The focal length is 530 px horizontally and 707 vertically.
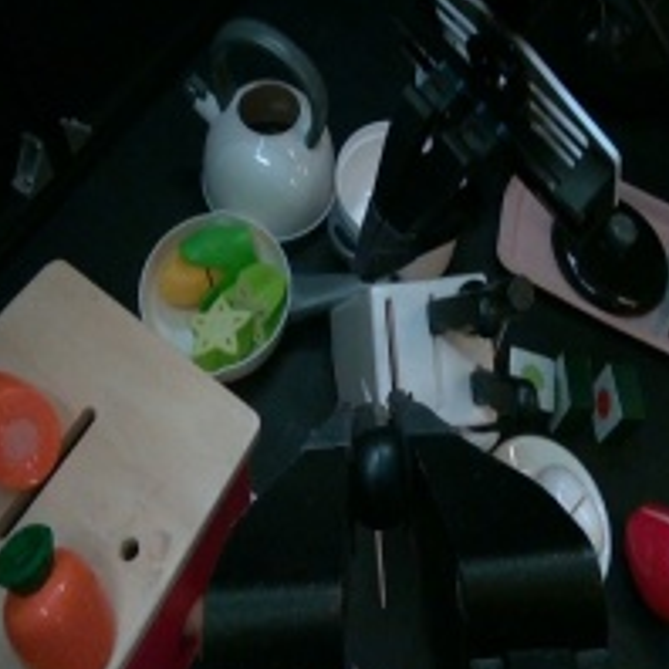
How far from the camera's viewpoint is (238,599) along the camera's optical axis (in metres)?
0.07

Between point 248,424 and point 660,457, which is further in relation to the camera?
point 660,457

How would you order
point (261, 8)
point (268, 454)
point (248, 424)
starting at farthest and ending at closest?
point (261, 8) → point (268, 454) → point (248, 424)

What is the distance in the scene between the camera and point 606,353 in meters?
0.43

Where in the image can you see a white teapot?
(261,136)

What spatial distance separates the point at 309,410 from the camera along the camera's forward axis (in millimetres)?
398

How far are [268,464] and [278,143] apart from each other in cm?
19.1

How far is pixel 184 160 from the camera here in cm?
50.4

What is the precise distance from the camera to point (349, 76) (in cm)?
57.6

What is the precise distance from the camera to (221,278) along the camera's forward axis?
0.40 meters

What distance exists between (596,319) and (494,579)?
0.43 m

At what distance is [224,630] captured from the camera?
0.07m

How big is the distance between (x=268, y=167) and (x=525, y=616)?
389 mm

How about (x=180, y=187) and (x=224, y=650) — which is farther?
(x=180, y=187)

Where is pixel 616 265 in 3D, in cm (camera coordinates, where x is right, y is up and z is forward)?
(25.0, 4.6, 45.5)

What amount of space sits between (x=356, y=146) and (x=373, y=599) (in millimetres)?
284

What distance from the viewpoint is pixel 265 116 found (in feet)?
1.48

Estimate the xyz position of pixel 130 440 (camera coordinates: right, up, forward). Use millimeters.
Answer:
(-97, -38, 258)
